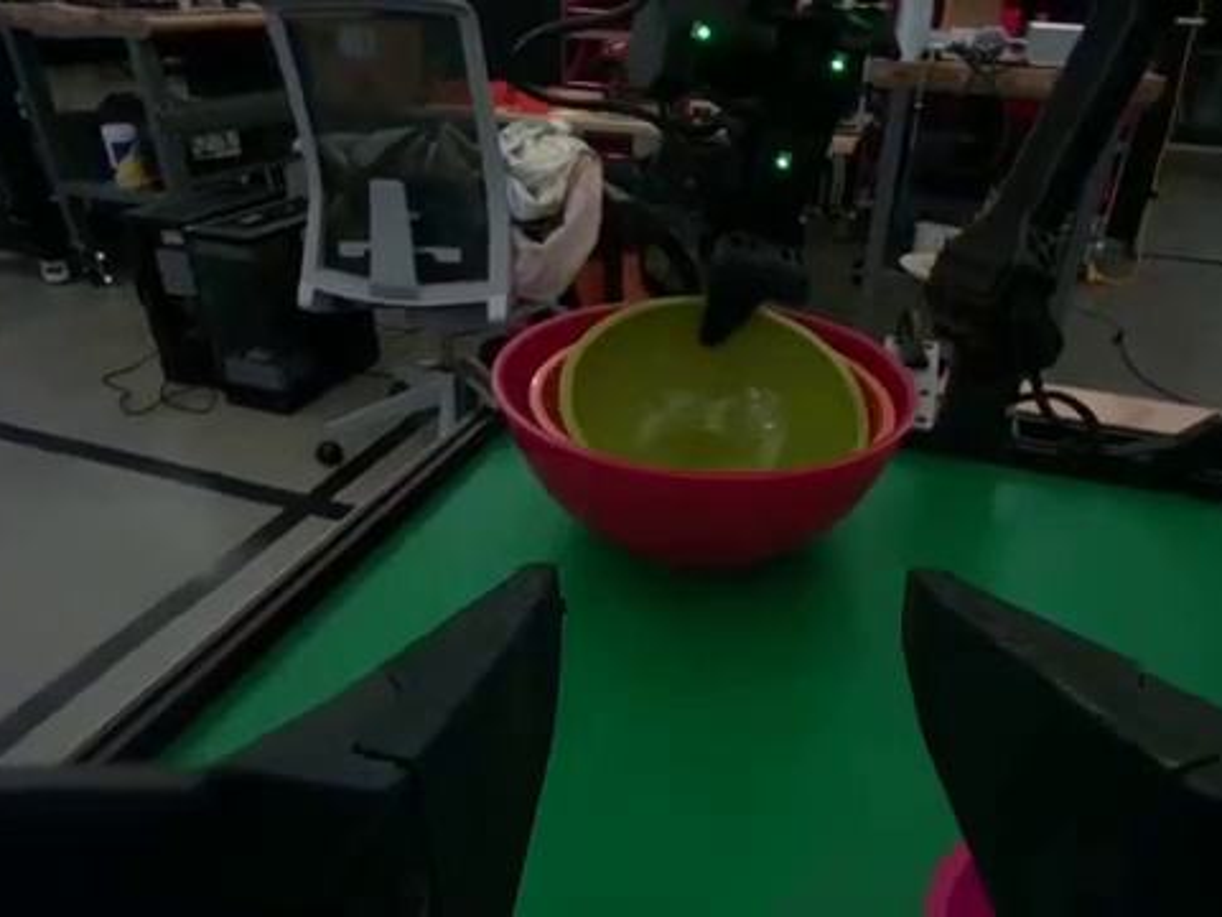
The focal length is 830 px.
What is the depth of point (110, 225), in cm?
320.8
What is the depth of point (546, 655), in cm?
9.4
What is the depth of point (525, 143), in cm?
191.2
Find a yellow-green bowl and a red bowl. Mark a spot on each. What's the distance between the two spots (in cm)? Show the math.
Yellow-green bowl: at (747, 406), depth ≈ 57.8 cm
Red bowl: at (683, 518), depth ≈ 43.9 cm
Gap across the image ≈ 8.3 cm
Depth gap = 57.8 - 43.9 = 13.9 cm
Total distance = sqrt(gap across the image^2 + depth gap^2) = sqrt(8.3^2 + 13.9^2) = 16.2 cm
